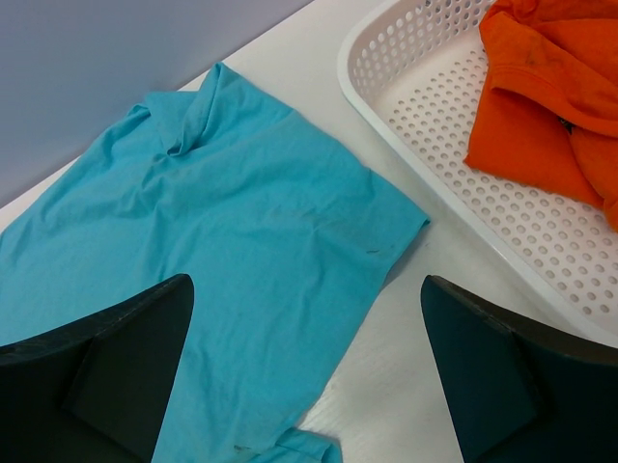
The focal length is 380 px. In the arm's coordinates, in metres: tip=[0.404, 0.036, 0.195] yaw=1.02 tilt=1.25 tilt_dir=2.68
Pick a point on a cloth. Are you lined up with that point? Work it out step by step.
Cloth: pixel (213, 185)
Where the gripper would land, going straight down: (360, 332)
Gap right in the picture ≈ -0.145 m
Gap up in the picture ≈ 0.154 m
Picture right, in the arm's axes = (cos(yaw), sin(yaw)) = (cos(1.02), sin(1.02)) = (0.523, 0.852)
Picture up, in the arm's axes = (-sin(yaw), cos(yaw)) = (-0.852, 0.523)
Move = gap right × picture right + gap up × picture up = -0.145 × (0.523, 0.852) + 0.154 × (-0.852, 0.523) = (-0.207, -0.043) m
Goal = tip + move = (0.404, 0.036) + (-0.207, -0.043) = (0.197, -0.007) m
Length of the move = √((-0.207)² + (-0.043)²) = 0.211 m
Lined up (within 0.02 m)? 0.211 ≥ 0.02, so no
